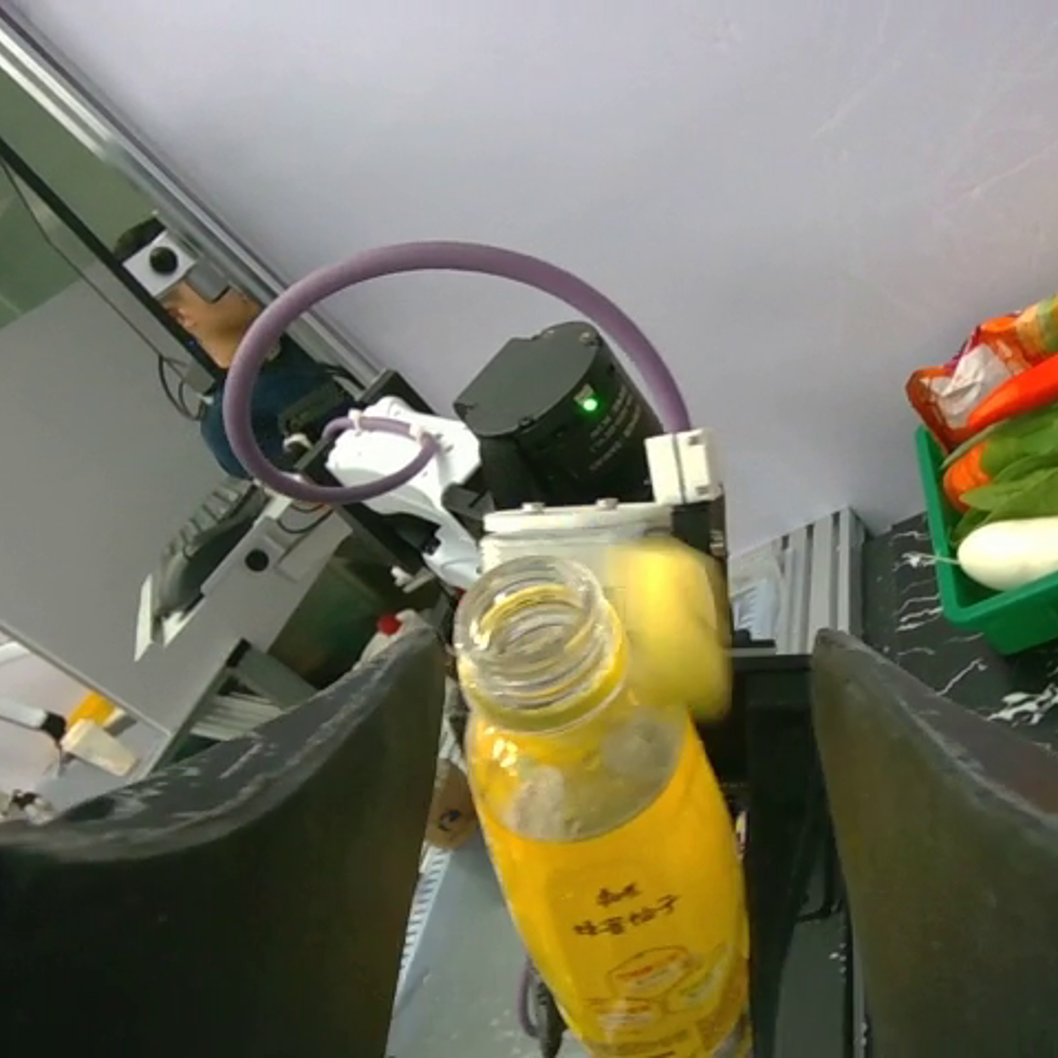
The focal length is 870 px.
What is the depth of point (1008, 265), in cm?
66.8
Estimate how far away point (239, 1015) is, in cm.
7.3
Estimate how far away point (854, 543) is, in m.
0.816
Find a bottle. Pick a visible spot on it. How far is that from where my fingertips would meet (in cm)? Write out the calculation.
Where the fingertips would meet: pixel (633, 651), depth ≈ 14.9 cm
Bottle: pixel (602, 814), depth ≈ 16.8 cm
Ahead = object depth - fingertip depth = 16.8 - 14.9 = 1.9 cm
Right of the fingertips ≈ -0.6 cm
Down from the fingertips ≈ 3.4 cm
Straight-line distance = sqrt(ahead^2 + right^2 + down^2) = sqrt(1.9^2 + (-0.6)^2 + 3.4^2) = 3.9 cm
